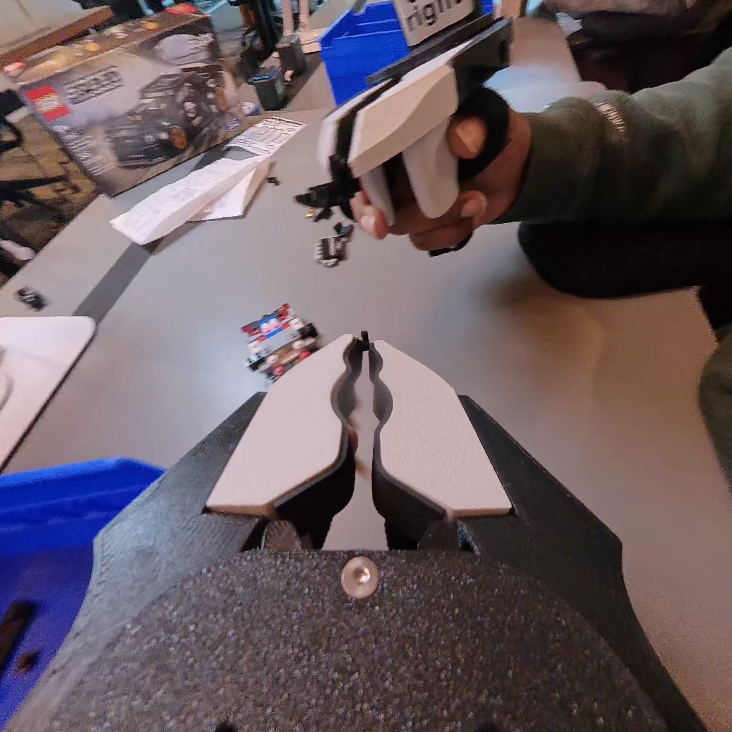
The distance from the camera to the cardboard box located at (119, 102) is 0.422 meters.
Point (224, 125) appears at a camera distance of 0.519 meters.
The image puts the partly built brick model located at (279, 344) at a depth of 0.254 meters.
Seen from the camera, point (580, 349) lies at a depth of 0.237 meters.
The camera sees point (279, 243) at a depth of 0.365 meters.
